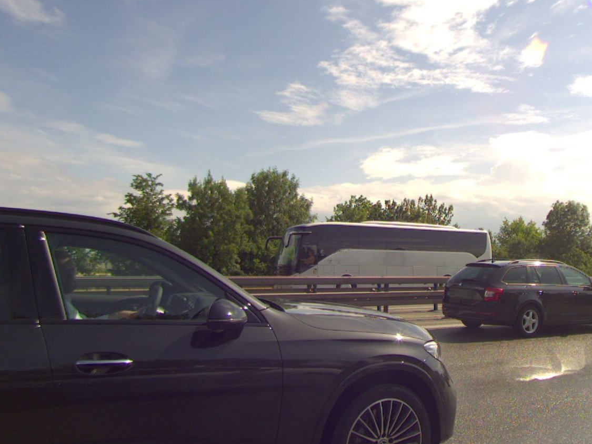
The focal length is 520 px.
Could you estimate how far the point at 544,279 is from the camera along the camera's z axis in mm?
9765

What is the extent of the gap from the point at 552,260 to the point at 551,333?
45094 mm

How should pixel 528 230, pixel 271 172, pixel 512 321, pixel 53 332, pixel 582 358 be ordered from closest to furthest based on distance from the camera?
1. pixel 53 332
2. pixel 582 358
3. pixel 512 321
4. pixel 271 172
5. pixel 528 230

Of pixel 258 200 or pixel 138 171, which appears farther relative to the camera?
pixel 138 171

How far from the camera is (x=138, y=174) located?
44712mm

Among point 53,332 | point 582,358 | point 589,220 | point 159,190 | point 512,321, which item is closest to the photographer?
point 53,332

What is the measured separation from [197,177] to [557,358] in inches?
1282

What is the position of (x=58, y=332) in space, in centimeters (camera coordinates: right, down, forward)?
(-164, 75, 383)

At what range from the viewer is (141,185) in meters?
45.1

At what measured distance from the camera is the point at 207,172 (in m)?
36.7

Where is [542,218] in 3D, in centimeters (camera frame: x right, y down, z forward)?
(2739, -47, 5471)

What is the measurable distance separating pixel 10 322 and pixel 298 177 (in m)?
40.3

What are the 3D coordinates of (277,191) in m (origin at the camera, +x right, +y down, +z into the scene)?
(-1.35, -2.34, 42.28)

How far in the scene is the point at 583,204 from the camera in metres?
53.2

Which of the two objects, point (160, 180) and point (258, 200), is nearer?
point (258, 200)

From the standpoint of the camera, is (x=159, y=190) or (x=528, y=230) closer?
(x=159, y=190)

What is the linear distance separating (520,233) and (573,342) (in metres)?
57.3

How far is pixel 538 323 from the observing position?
10717 millimetres

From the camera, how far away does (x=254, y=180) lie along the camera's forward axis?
42.3m

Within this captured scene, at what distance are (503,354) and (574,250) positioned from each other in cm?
4943

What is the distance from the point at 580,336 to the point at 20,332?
9100 millimetres

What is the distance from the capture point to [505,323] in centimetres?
926

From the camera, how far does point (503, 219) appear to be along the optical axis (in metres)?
64.8
